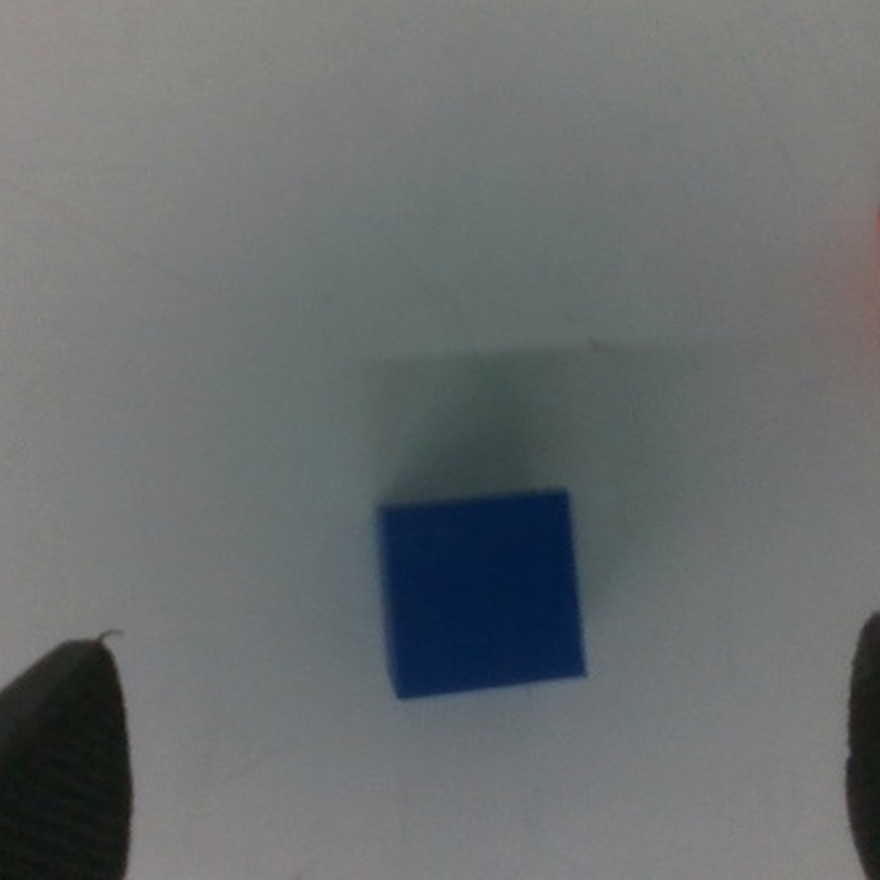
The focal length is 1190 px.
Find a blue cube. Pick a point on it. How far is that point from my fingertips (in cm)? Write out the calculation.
Where the fingertips would meet: pixel (503, 698), depth ≈ 11.9 cm
Blue cube: pixel (486, 588), depth ≈ 30.2 cm
Ahead = object depth − fingertip depth = 30.2 − 11.9 = 18.3 cm
Right of the fingertips ≈ 0.1 cm
Down from the fingertips ≈ 1.6 cm
Total distance = √(ahead² + right² + down²) = √(18.3² + 0.1² + 1.6²) = 18.4 cm
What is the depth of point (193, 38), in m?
0.357
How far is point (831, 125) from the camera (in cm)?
37.2
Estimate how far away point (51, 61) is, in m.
0.353
